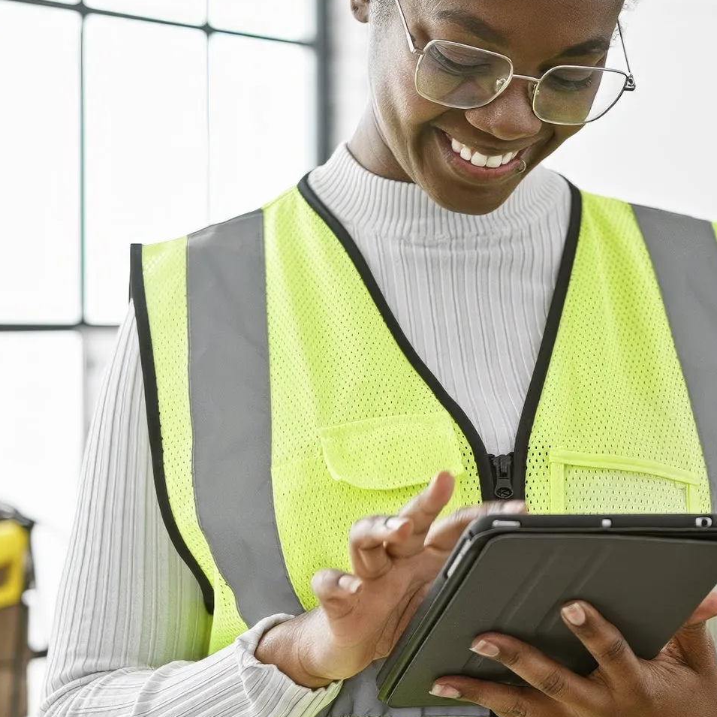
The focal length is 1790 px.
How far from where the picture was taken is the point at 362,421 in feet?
4.06

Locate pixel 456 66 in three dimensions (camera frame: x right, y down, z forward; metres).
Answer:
(0.07, -0.20, 1.23)

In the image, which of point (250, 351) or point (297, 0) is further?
point (297, 0)

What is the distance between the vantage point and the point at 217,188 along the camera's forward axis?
4.12 metres

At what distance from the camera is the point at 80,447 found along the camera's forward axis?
376cm

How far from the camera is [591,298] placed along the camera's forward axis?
133 cm

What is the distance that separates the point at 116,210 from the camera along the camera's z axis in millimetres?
3831

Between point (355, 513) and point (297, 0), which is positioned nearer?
point (355, 513)

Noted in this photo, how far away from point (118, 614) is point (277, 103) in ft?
10.4

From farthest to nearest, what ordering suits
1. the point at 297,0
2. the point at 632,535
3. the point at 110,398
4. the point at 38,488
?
1. the point at 297,0
2. the point at 38,488
3. the point at 110,398
4. the point at 632,535

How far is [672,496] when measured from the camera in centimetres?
128

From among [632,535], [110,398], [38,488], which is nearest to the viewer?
[632,535]

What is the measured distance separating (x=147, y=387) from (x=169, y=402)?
2 centimetres

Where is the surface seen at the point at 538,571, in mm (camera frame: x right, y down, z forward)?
(107, 127, 1069)

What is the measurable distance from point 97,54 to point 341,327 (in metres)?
2.64

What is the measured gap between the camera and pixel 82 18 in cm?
375

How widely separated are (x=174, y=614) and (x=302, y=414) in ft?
0.56

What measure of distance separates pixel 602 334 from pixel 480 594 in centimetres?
31

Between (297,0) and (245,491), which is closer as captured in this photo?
(245,491)

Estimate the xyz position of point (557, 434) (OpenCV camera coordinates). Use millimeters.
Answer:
(139, 53, 1249)

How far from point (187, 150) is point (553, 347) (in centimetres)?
282

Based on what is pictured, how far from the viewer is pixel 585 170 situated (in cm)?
427

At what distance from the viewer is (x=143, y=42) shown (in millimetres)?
3910
